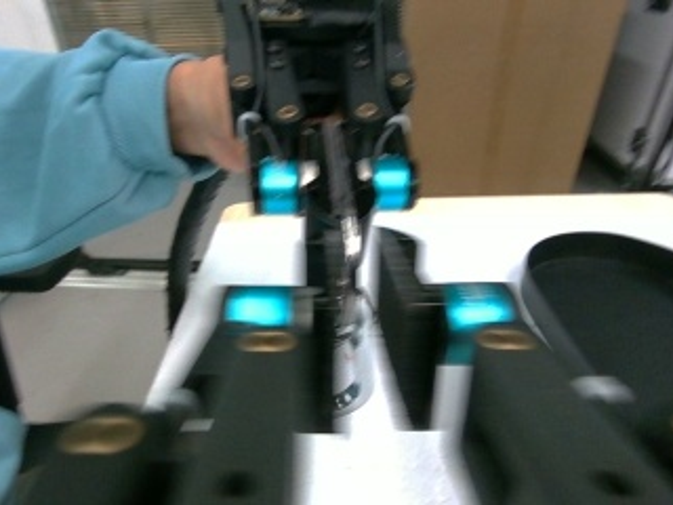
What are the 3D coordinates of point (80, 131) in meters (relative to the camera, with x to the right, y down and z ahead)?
(-0.155, -0.074, 0.267)

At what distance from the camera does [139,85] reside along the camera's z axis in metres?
0.254

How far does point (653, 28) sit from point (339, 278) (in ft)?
7.437

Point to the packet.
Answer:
(348, 369)

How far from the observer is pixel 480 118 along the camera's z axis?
1.827m

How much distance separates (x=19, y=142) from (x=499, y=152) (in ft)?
6.125

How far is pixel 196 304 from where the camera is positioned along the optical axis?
0.404 meters

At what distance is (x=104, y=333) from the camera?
1.344 metres

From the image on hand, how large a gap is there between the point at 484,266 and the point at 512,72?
60.77 inches

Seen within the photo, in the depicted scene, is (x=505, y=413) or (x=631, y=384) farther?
(x=631, y=384)

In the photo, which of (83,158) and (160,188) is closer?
(83,158)

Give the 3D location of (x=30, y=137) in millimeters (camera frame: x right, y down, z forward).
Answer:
(-195, -73, 278)

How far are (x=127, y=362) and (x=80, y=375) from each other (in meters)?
0.122

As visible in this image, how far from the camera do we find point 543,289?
1.359 feet

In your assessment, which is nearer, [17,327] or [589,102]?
[17,327]

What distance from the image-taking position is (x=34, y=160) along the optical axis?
28.2 cm

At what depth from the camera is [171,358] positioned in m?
0.345

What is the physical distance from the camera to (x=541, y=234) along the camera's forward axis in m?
0.504
